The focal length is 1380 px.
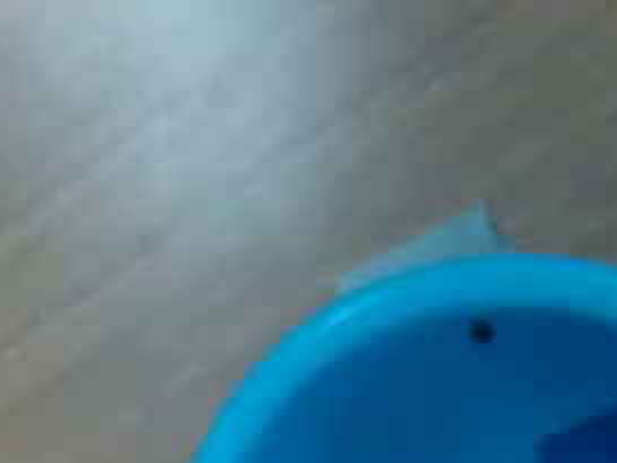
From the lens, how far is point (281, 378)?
0.645 feet

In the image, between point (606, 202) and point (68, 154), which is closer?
point (606, 202)

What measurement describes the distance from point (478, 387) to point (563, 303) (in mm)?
70

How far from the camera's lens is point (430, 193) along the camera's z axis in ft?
0.870

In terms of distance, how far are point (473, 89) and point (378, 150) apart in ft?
0.070

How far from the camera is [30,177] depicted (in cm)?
28.1

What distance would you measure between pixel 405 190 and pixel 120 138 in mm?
58

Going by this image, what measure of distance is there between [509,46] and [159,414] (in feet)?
0.328

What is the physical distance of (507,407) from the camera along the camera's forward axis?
25.6 centimetres

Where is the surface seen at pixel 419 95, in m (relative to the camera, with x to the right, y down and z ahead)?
(0.021, -0.026, 0.265)

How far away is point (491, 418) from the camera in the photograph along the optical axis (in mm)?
257

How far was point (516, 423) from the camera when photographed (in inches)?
10.09

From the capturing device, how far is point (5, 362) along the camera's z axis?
283 mm

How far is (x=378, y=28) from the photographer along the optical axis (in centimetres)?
26.6

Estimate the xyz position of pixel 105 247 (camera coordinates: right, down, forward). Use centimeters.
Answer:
(-4.1, 0.3, 27.8)

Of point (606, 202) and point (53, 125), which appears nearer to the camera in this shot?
point (606, 202)

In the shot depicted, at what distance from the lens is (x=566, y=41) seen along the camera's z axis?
0.259 metres

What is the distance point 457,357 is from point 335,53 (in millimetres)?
63

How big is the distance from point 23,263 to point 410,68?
0.088 meters

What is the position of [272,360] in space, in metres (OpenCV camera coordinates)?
(-0.005, 0.019, 0.197)

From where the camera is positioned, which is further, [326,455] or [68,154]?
[68,154]
